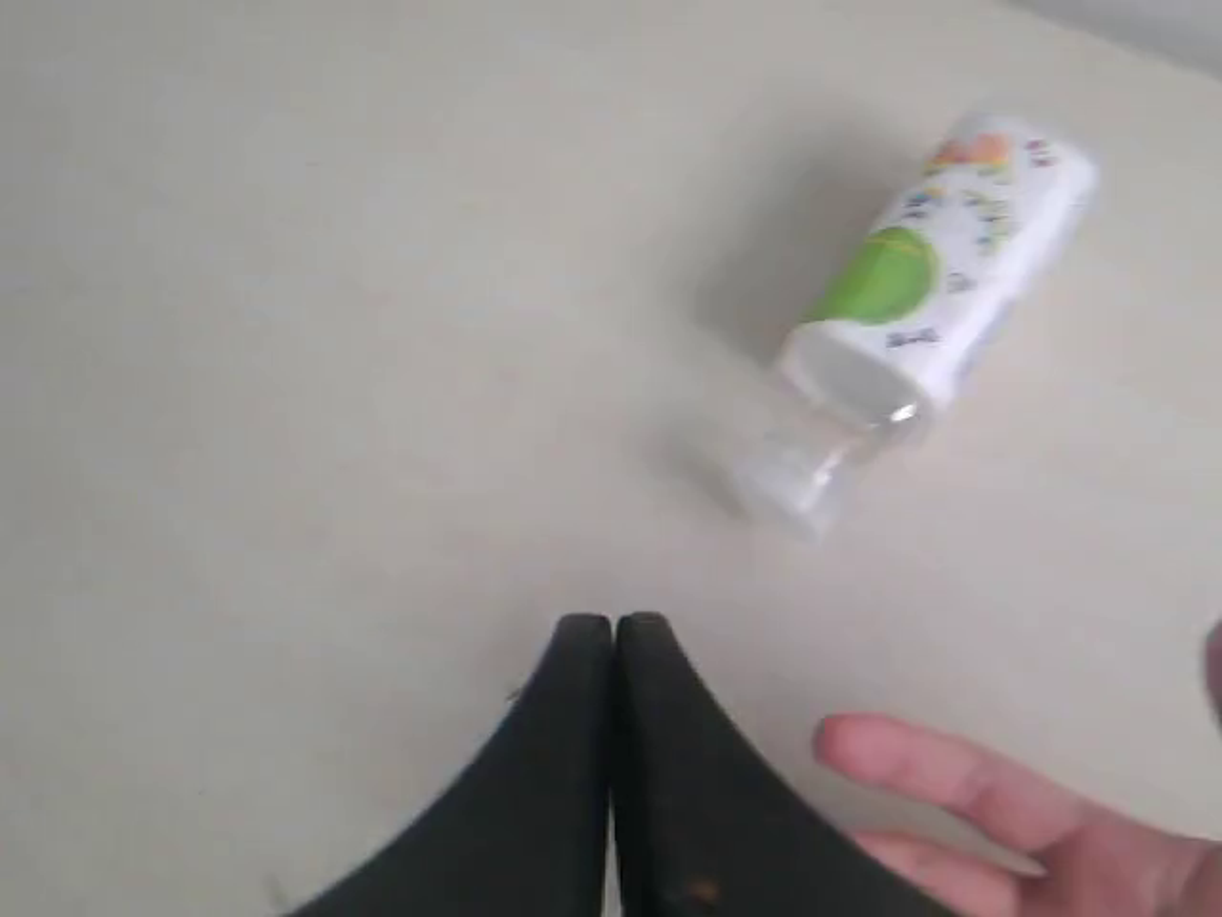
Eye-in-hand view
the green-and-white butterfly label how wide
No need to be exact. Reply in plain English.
My estimate is 56 mm.
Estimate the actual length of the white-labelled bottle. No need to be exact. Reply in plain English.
176 mm.
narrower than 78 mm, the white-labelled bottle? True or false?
true
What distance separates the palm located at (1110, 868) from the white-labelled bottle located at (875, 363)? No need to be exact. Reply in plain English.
They're about 165 mm apart.
